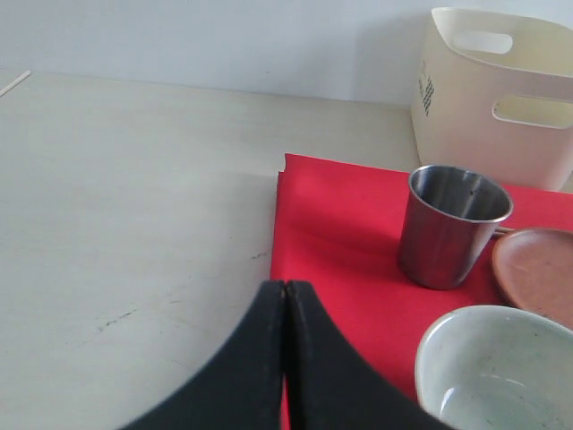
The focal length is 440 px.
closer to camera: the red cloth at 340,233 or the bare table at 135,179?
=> For the red cloth at 340,233 versus the bare table at 135,179, closer to the camera is the red cloth.
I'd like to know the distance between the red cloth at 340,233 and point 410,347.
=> The Euclidean distance from the red cloth at 340,233 to point 410,347 measures 0.116m.
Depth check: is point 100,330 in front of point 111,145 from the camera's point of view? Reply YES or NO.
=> YES
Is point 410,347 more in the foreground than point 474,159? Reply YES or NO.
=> YES
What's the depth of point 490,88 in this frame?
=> By my estimate, point 490,88 is 0.418m from the camera.
